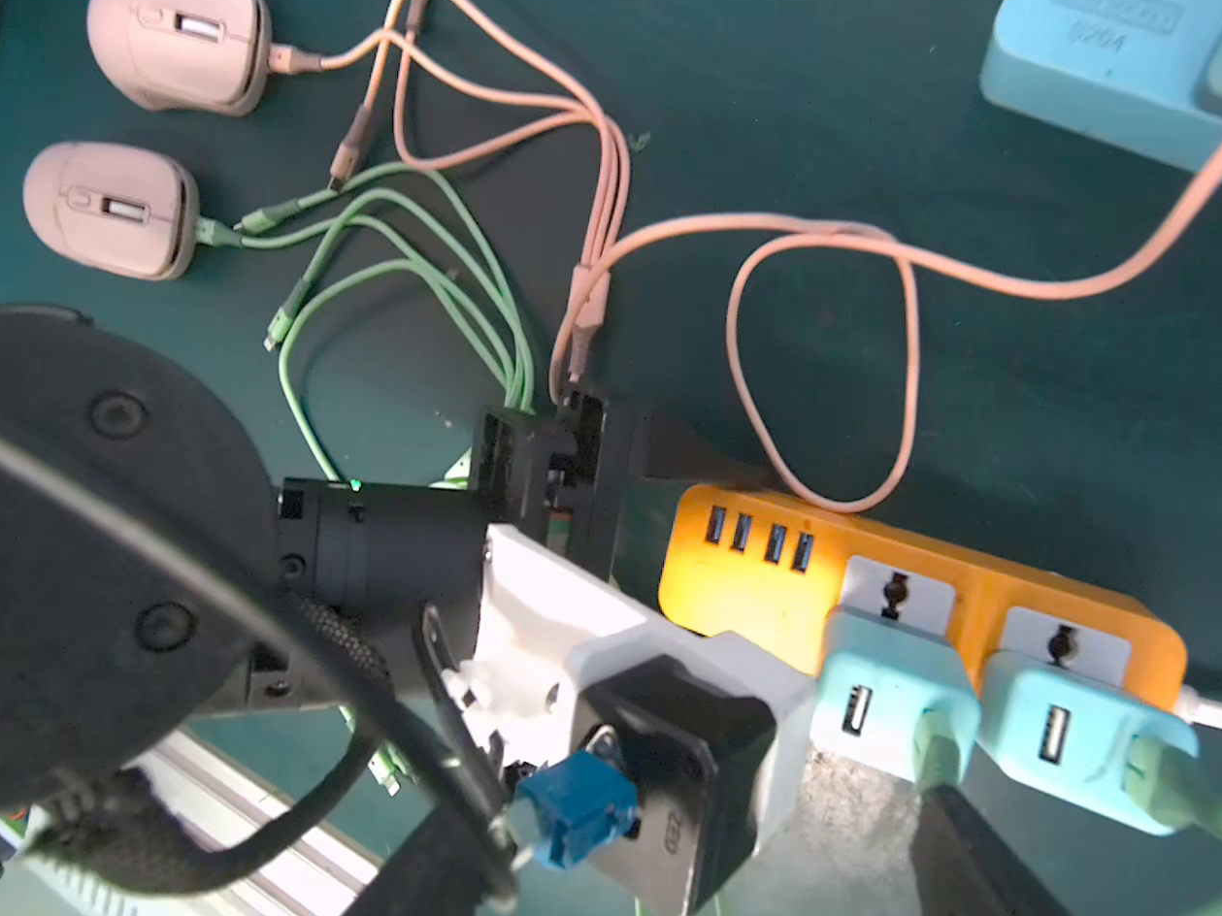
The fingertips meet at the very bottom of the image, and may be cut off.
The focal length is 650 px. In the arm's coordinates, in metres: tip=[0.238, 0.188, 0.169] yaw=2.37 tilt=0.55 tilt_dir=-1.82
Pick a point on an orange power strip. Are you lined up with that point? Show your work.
Orange power strip: at (769, 560)
Spot straight below the gripper: (810, 615)
Gap right in the picture: about -0.008 m
Gap up in the picture: about 0.026 m
Picture right, in the arm's axes = (cos(yaw), sin(yaw)) = (cos(2.37), sin(2.37)) = (-0.717, 0.697)
Picture up, in the arm's axes = (-sin(yaw), cos(yaw)) = (-0.697, -0.717)
Move = gap right * picture right + gap up * picture up = -0.008 * (-0.717, 0.697) + 0.026 * (-0.697, -0.717) = (-0.012, -0.024) m
Target = tip + move = (0.238, 0.188) + (-0.012, -0.024) = (0.226, 0.164) m
Length of the move = sqrt((-0.012)^2 + (-0.024)^2) = 0.027 m
Lined up (within 0.02 m)? 0.027 >= 0.02, so no
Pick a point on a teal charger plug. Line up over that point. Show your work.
Teal charger plug: at (1060, 734)
Spot straight below the gripper: (810, 615)
Gap right in the picture: about 0.070 m
Gap up in the picture: about -0.010 m
Picture right, in the arm's axes = (cos(yaw), sin(yaw)) = (cos(2.37), sin(2.37)) = (-0.717, 0.697)
Picture up, in the arm's axes = (-sin(yaw), cos(yaw)) = (-0.697, -0.717)
Move = gap right * picture right + gap up * picture up = 0.070 * (-0.717, 0.697) + (-0.010) * (-0.697, -0.717) = (-0.043, 0.056) m
Target = tip + move = (0.238, 0.188) + (-0.043, 0.056) = (0.195, 0.244) m
Length of the move = sqrt((-0.043)^2 + 0.056^2) = 0.071 m
Lined up before moving (within 0.02 m)? 0.071 >= 0.02, so no
